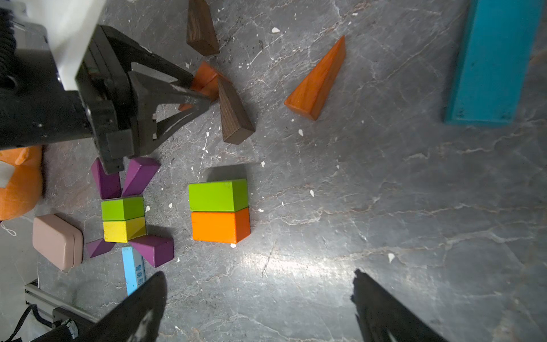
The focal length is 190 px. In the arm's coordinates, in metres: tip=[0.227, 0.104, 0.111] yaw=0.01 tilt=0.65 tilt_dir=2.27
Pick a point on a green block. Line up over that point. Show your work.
Green block: pixel (217, 196)
Spot straight below the gripper: (311, 229)
Gap right in the image ≈ -0.090 m
Gap up in the image ≈ 0.028 m
Image right, in the arm's axes = (cos(yaw), sin(yaw)) = (cos(0.01), sin(0.01)) = (1.000, 0.010)
Image up, in the arm's axes = (-sin(yaw), cos(yaw)) = (-0.010, 1.000)
Move = gap right × image right + gap up × image up = -0.090 × (1.000, 0.010) + 0.028 × (-0.010, 1.000) = (-0.090, 0.027) m
Target = tip + move = (0.227, 0.104) + (-0.090, 0.027) = (0.137, 0.131) m
Length of the move = √((-0.090)² + 0.027²) = 0.094 m
Lined up before the move (within 0.02 m)? 0.094 ≥ 0.02, so no
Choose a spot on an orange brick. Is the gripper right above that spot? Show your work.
Orange brick: pixel (215, 227)
Spot straight below the gripper: (311, 229)
Gap right in the image ≈ -0.092 m
Gap up in the image ≈ -0.002 m
Image right, in the arm's axes = (cos(yaw), sin(yaw)) = (cos(0.01), sin(0.01)) = (1.000, 0.010)
Image up, in the arm's axes = (-sin(yaw), cos(yaw)) = (-0.010, 1.000)
Move = gap right × image right + gap up × image up = -0.092 × (1.000, 0.010) + (-0.002) × (-0.010, 1.000) = (-0.092, -0.003) m
Target = tip + move = (0.227, 0.104) + (-0.092, -0.003) = (0.135, 0.101) m
Length of the move = √((-0.092)² + (-0.003)²) = 0.092 m
Lined up (within 0.02 m)? 0.092 ≥ 0.02, so no
